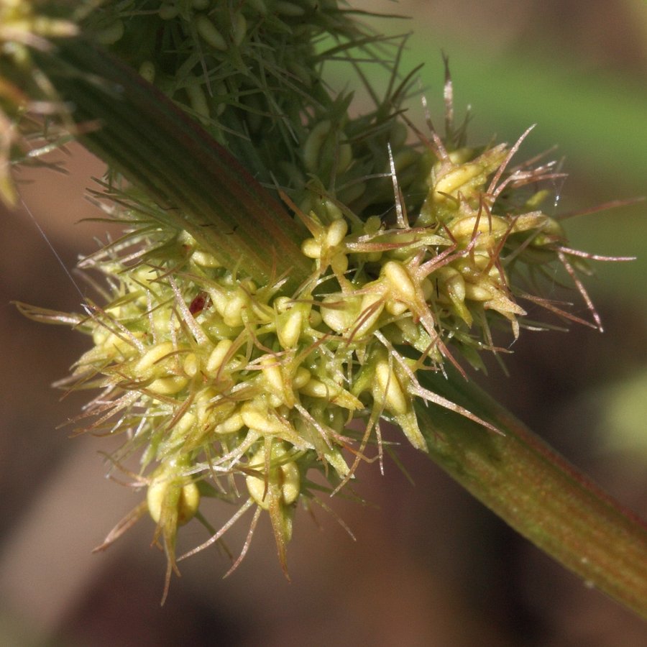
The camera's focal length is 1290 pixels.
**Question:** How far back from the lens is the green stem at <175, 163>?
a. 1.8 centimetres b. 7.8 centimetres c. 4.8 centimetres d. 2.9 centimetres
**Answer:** d

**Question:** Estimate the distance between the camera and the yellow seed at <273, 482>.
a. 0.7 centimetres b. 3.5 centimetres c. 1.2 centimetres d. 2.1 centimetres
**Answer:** b

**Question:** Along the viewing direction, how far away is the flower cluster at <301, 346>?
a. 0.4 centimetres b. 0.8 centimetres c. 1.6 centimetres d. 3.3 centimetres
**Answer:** d

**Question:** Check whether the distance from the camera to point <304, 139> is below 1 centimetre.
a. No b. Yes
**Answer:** a

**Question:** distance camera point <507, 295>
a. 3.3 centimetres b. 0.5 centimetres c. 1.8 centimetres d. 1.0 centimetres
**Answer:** a

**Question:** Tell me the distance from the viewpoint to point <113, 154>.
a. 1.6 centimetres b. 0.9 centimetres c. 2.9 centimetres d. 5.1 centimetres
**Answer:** c

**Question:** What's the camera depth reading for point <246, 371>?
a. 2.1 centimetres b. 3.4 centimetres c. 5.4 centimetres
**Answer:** b

